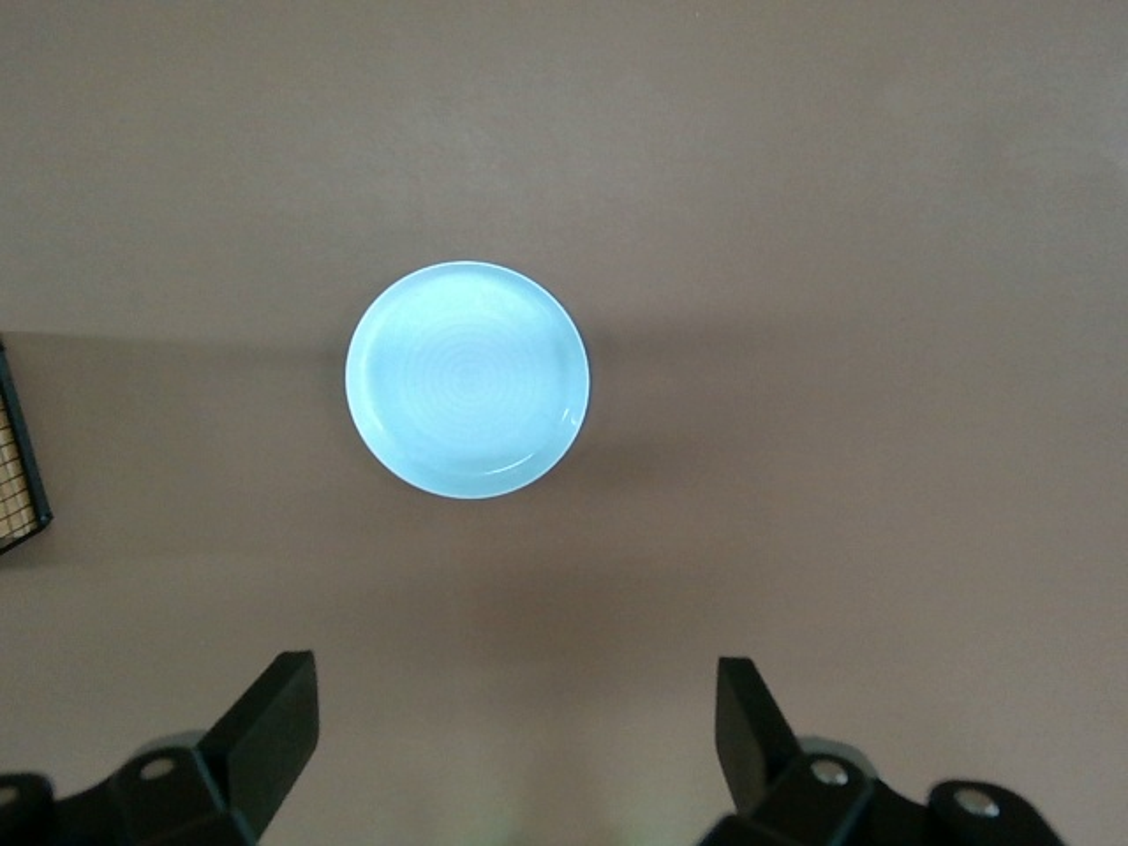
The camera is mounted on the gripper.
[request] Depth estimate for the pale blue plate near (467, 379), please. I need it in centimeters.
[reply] 54.0 centimeters
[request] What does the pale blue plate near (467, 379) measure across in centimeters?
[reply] 18.5 centimeters
